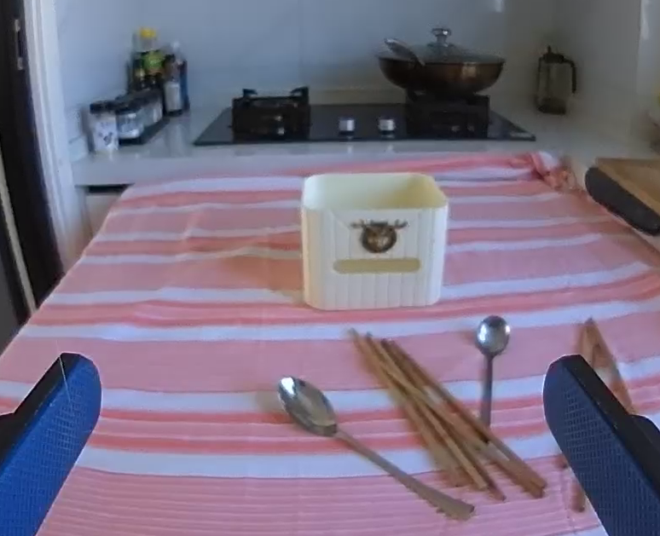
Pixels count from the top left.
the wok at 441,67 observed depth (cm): 107.0
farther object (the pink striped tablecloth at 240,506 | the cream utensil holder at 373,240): cream utensil holder
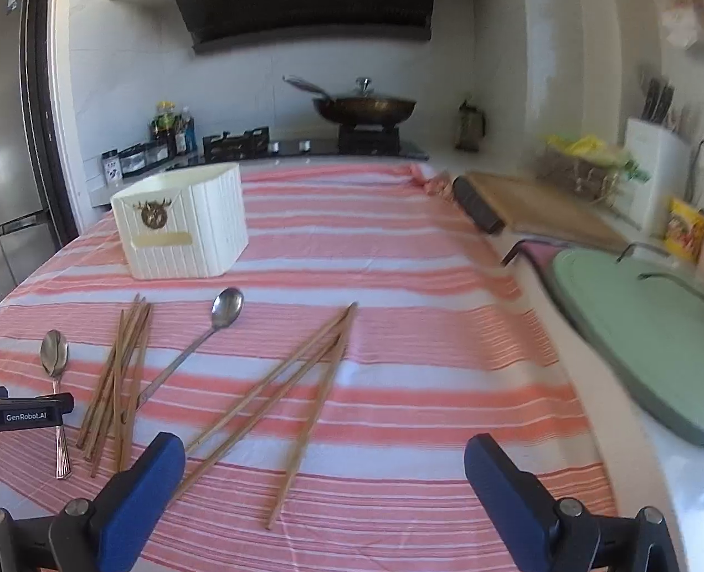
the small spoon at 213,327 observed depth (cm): 31.6
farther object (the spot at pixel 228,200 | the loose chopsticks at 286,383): spot at pixel 228,200
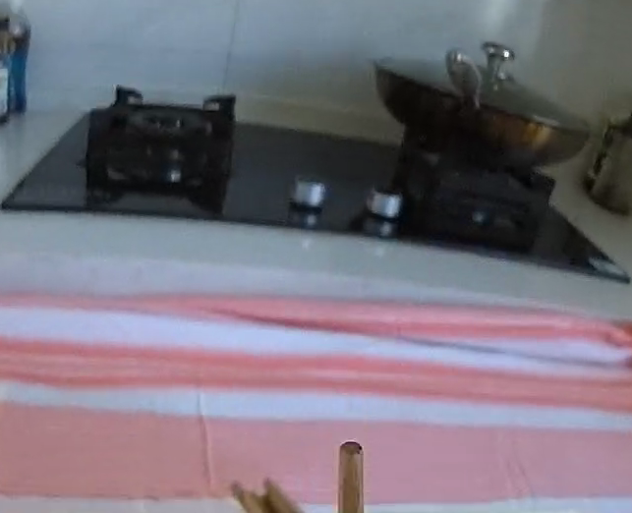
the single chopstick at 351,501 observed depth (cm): 12.6
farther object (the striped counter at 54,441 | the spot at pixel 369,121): spot at pixel 369,121
